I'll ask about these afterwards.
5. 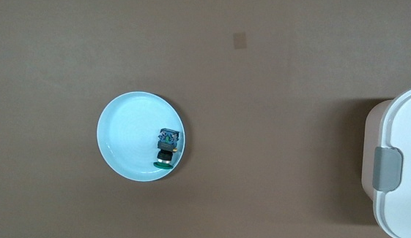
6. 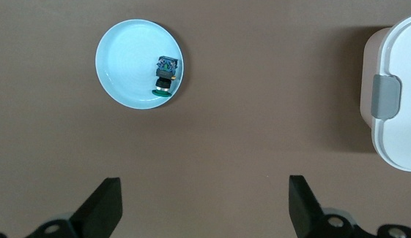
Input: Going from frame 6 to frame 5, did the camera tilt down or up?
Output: up
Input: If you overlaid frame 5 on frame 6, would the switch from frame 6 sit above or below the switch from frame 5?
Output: above
